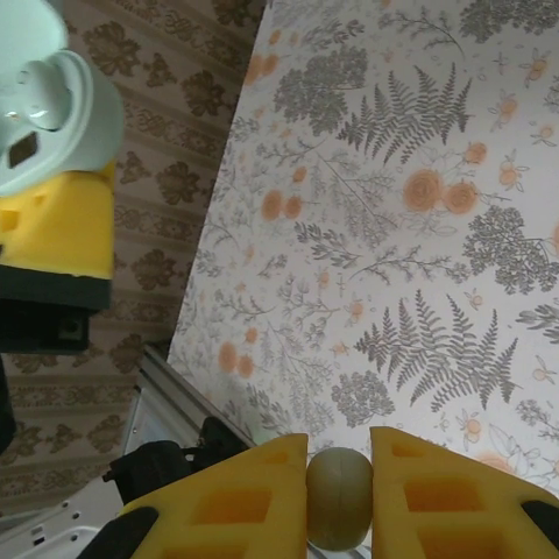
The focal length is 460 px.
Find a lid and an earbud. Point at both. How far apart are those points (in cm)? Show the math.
Lid: pixel (0, 34), depth: about 13.8 cm
Earbud: pixel (44, 98), depth: about 13.2 cm
Offset in the image plane: about 2.8 cm
Depth offset = 13.8 - 13.2 = 0.6 cm
Straight-line distance = sqrt(offset in the image plane^2 + depth offset^2) = sqrt(2.8^2 + 0.6^2) = 2.9 cm
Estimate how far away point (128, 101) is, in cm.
62.6
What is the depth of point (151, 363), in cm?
71.9
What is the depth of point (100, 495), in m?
0.41
